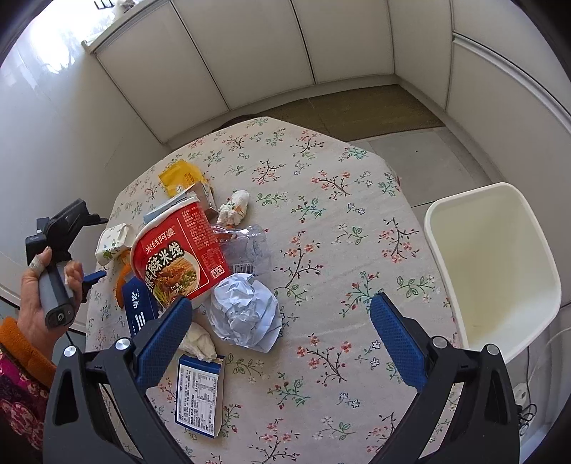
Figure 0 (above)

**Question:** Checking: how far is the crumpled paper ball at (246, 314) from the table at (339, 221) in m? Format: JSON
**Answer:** {"result_m": 0.156}

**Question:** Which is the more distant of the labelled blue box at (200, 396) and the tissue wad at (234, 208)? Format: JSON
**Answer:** {"result": "tissue wad"}

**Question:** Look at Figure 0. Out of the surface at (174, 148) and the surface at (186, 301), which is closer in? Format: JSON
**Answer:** {"result": "surface at (186, 301)"}

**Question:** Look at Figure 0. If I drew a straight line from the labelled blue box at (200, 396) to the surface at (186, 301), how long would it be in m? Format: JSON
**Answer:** {"result_m": 0.169}

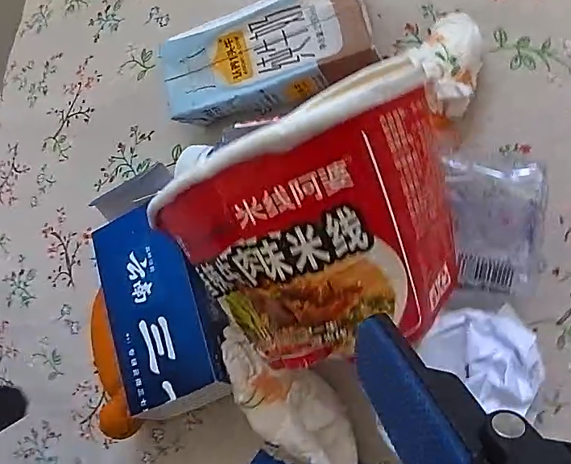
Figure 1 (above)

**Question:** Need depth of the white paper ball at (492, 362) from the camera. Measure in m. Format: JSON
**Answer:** {"result_m": 0.149}

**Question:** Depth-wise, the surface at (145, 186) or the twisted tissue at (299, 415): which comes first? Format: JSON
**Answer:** {"result": "twisted tissue at (299, 415)"}

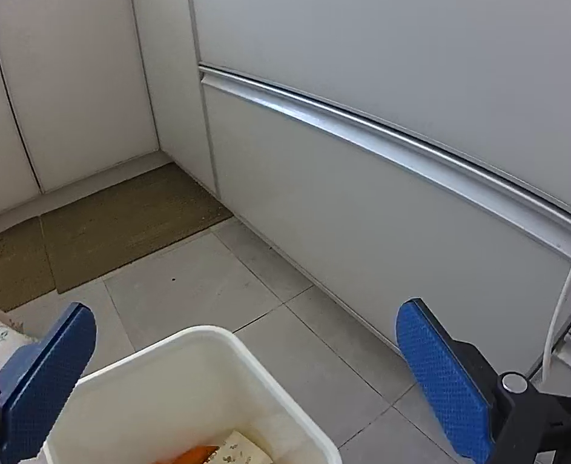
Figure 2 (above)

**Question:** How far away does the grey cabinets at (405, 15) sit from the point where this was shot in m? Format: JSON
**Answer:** {"result_m": 0.303}

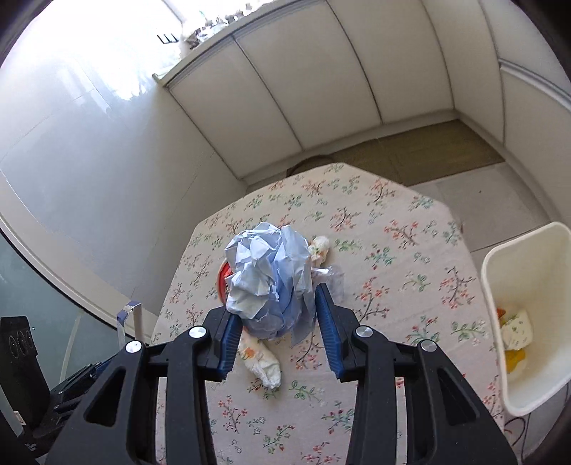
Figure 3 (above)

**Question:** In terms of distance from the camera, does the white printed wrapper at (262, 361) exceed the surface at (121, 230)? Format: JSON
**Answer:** {"result": false}

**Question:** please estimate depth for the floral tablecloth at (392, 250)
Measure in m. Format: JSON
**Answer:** {"result_m": 0.280}

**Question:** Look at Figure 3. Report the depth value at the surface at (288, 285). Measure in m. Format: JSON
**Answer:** {"result_m": 0.095}

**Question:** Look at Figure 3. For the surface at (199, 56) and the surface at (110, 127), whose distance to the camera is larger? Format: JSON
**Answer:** {"result": "surface at (199, 56)"}

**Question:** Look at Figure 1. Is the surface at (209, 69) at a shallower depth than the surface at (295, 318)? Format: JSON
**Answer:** {"result": false}

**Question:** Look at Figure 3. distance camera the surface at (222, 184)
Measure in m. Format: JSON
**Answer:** {"result_m": 1.046}

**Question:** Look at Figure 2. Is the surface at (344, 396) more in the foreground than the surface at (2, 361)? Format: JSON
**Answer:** {"result": false}

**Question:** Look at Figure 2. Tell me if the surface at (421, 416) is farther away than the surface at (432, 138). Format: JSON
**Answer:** {"result": true}

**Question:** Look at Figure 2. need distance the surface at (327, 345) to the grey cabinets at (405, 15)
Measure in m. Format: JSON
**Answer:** {"result_m": 0.546}

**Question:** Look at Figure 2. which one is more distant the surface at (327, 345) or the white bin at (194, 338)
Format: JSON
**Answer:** {"result": "surface at (327, 345)"}

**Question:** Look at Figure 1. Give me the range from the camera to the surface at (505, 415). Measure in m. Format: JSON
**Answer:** {"result_m": 0.082}

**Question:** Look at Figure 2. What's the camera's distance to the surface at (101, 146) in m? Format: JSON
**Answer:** {"result_m": 0.990}

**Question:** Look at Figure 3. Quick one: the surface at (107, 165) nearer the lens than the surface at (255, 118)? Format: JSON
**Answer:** {"result": true}

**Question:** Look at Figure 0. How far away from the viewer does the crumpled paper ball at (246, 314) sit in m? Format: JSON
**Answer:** {"result_m": 0.164}

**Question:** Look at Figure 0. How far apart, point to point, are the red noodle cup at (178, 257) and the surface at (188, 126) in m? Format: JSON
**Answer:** {"result_m": 0.956}

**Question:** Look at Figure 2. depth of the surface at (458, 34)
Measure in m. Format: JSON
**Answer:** {"result_m": 0.272}

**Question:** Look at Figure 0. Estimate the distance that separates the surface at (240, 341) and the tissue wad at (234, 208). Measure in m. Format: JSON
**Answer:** {"result_m": 0.165}

